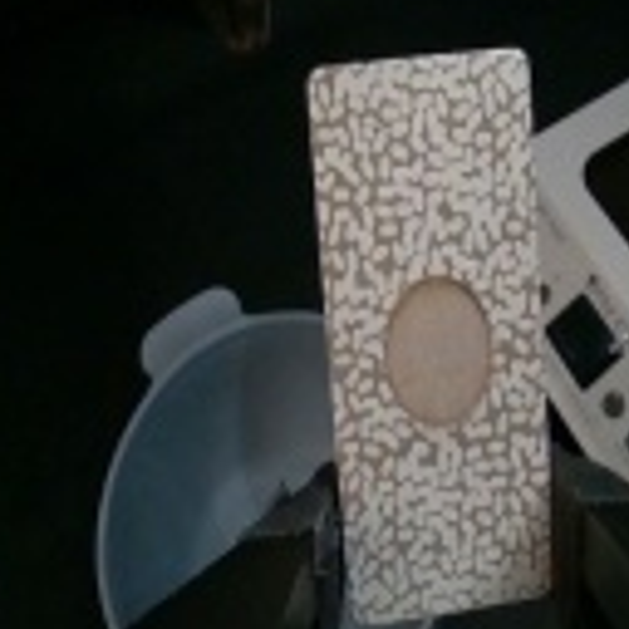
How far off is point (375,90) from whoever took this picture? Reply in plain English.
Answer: 12.8 centimetres from the camera.
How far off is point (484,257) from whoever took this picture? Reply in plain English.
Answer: 12.7 centimetres from the camera.
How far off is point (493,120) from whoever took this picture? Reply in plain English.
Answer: 12.6 centimetres from the camera.
